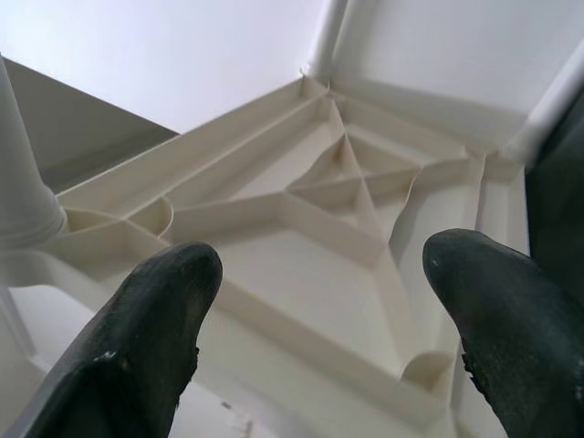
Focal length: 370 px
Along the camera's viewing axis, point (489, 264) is 0.077 metres out.
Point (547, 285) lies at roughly 0.068 metres from the camera.
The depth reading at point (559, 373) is 0.057 metres.
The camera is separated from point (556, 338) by 0.059 metres.
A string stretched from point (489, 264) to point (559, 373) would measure 0.025 metres.
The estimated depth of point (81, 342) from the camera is 0.061 metres.
